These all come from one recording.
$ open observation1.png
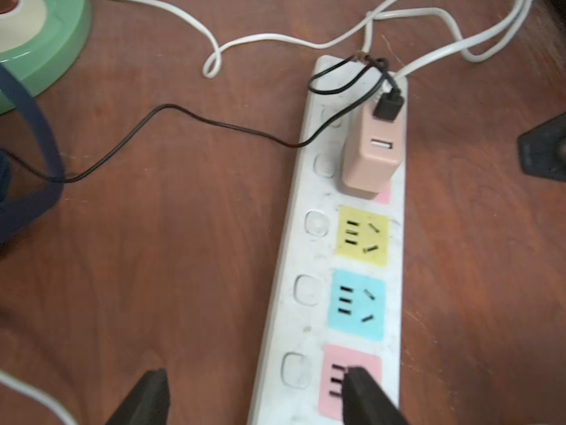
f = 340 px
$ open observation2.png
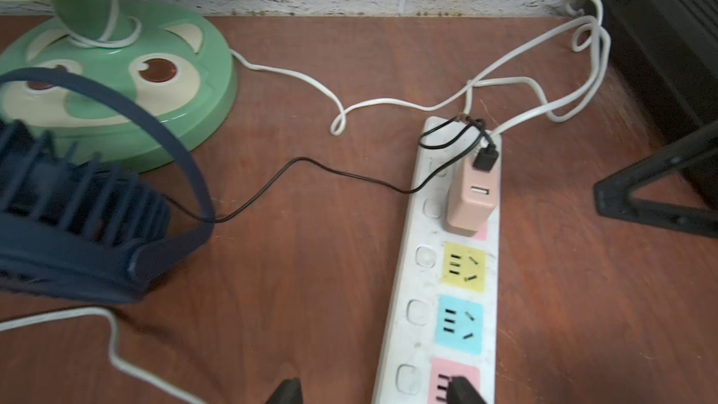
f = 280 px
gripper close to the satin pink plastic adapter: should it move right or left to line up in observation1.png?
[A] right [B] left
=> A
